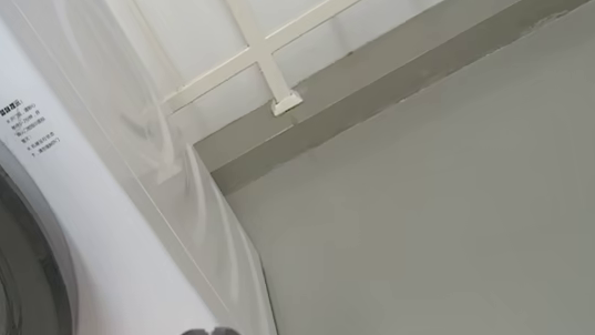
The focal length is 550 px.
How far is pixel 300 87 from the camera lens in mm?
1445

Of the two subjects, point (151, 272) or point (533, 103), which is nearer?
point (151, 272)

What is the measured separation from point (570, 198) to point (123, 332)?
60.8 centimetres

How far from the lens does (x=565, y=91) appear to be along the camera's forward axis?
102.5 centimetres

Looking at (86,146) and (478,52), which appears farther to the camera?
(478,52)

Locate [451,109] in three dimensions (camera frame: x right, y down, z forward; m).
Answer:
(0.286, -0.105, 1.155)

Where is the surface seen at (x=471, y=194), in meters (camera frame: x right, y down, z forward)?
(0.257, 0.046, 0.894)

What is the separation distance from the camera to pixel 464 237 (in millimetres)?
815

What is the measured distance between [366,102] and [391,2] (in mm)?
309

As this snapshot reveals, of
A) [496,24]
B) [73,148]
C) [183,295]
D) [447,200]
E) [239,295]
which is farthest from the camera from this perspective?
[496,24]

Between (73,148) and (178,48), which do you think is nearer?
(73,148)

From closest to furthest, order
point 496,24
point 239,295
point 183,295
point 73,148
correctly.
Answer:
point 73,148 < point 183,295 < point 239,295 < point 496,24

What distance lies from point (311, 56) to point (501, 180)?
28.03 inches

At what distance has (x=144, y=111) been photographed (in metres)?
0.671

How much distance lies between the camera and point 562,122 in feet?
3.123

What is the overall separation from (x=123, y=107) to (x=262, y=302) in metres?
0.343

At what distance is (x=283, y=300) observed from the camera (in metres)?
0.867

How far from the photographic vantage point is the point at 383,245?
0.882 m

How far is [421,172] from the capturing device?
1.012 metres

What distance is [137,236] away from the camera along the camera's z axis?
1.565ft

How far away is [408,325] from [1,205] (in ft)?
1.704

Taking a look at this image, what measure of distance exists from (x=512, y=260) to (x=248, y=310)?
338 millimetres

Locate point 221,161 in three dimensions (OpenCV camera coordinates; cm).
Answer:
(-18.1, -1.3, 127.4)
